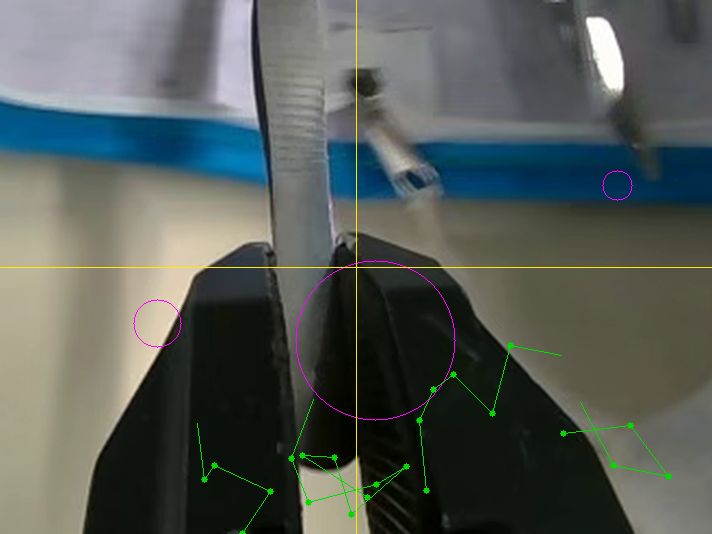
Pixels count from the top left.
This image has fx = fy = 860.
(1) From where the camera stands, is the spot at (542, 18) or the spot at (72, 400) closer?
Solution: the spot at (72, 400)
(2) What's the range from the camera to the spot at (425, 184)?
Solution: roughly 0.162 metres
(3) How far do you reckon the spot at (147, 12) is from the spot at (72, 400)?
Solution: roughly 0.074 metres
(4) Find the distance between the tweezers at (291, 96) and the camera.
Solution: roughly 0.104 metres
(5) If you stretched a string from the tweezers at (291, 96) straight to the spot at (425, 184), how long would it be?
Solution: roughly 0.062 metres
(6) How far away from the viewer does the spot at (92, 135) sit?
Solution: roughly 0.151 metres
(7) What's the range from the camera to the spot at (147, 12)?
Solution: roughly 0.161 metres
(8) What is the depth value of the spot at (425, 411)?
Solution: roughly 0.070 metres
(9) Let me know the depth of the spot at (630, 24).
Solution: roughly 0.177 metres
